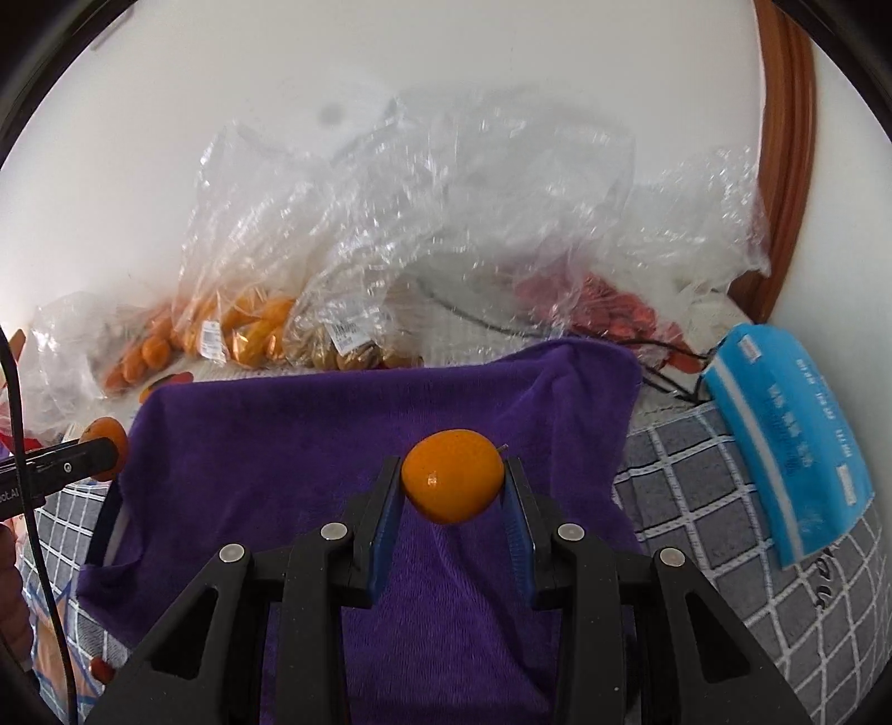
<question>If the camera had to dodge the purple towel at pixel (249, 462), which way should it dodge, left or right?</question>
<answer>right</answer>
<question>Would a small pan to the left move the purple towel at pixel (249, 462) closer to the edge of the picture?</question>
<answer>no</answer>
